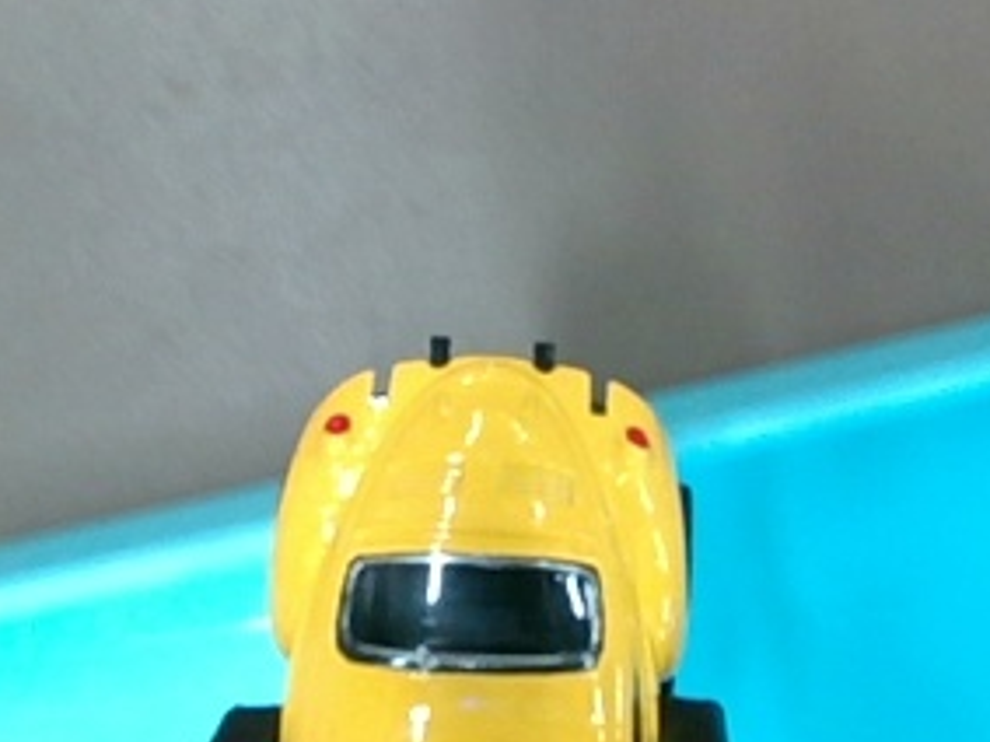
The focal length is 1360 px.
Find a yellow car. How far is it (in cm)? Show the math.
Position in the image: (484, 561)
Endpoints: (286, 714), (657, 719)
Apparent size = sqrt((657 - 286)**2 + (719 - 714)**2) = 371 px
Actual size ~ 3.8 cm
Depth = focal length * actual size / apparent size = 1360 * 3.8 / 371 = 13.9 cm
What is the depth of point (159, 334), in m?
0.284
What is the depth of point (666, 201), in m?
0.285
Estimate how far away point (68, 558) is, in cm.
21.8
